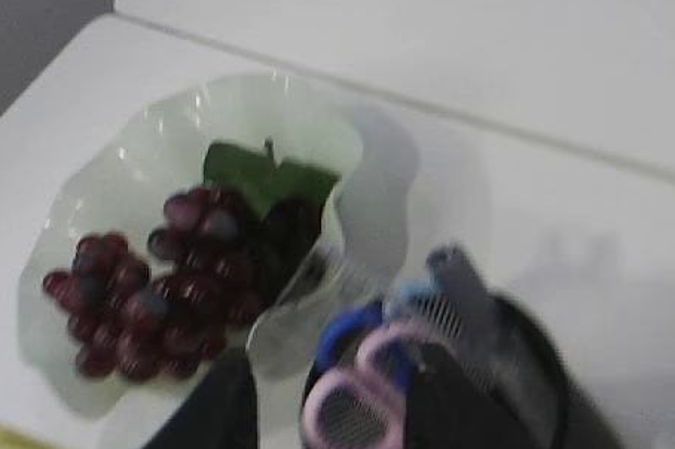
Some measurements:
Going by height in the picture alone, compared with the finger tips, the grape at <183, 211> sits higher.
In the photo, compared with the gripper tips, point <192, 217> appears higher.
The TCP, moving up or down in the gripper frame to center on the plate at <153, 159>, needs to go 89 millimeters down.
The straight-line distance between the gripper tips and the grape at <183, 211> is 229 millimeters.
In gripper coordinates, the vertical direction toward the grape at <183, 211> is down.
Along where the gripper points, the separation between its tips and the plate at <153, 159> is 347 millimeters.
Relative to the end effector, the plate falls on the left.
